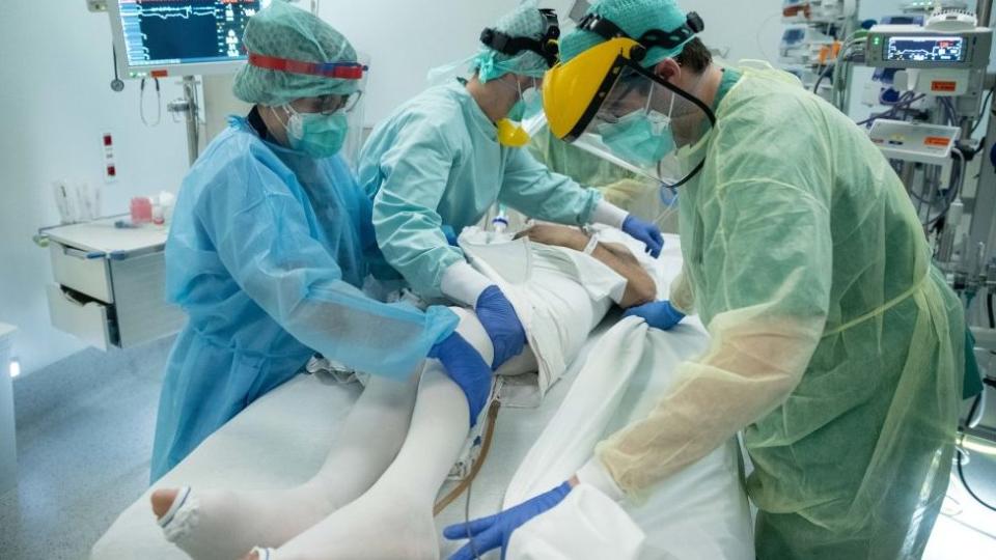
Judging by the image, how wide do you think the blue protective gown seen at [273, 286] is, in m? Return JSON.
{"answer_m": 0.66}
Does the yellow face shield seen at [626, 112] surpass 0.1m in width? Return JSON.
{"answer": true}
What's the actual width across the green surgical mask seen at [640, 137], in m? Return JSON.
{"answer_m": 0.15}
